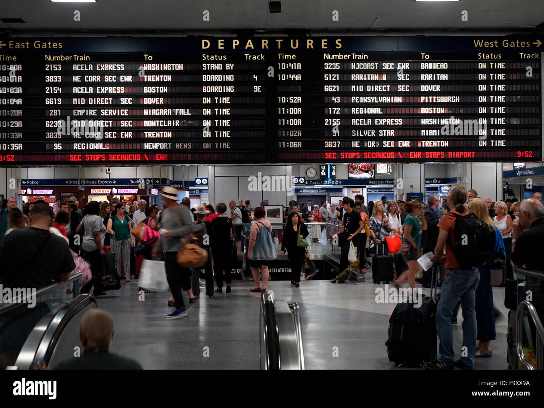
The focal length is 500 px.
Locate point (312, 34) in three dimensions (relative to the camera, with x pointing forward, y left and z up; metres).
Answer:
(9.06, -0.74, 3.08)

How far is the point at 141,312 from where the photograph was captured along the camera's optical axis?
26.7 ft

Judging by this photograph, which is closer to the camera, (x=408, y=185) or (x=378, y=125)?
(x=378, y=125)

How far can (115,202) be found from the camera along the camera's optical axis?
11.5 meters

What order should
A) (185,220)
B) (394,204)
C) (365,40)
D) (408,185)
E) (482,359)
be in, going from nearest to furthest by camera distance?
(482,359)
(185,220)
(365,40)
(394,204)
(408,185)

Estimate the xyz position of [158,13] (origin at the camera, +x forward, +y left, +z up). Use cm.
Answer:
(808, 184, 309)

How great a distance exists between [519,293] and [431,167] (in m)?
32.1

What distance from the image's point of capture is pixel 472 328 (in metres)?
5.10

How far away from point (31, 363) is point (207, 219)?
7.22 m

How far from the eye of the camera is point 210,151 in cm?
840

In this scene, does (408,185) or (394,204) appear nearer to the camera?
(394,204)

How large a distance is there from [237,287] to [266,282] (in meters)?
1.14

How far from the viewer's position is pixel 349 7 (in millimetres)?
7912

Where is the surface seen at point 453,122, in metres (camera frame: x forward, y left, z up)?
(8.43, -3.07, 1.38)

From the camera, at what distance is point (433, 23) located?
867 centimetres

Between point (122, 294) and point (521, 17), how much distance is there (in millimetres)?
8787

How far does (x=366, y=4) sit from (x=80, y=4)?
4.40 m

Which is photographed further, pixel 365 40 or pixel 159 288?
pixel 365 40

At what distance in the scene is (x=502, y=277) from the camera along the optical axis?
10.2m

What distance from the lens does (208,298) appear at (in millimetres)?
9366

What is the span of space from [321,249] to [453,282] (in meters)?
9.65

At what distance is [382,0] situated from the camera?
7.64 meters

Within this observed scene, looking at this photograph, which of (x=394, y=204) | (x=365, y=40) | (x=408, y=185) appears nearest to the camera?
(x=365, y=40)
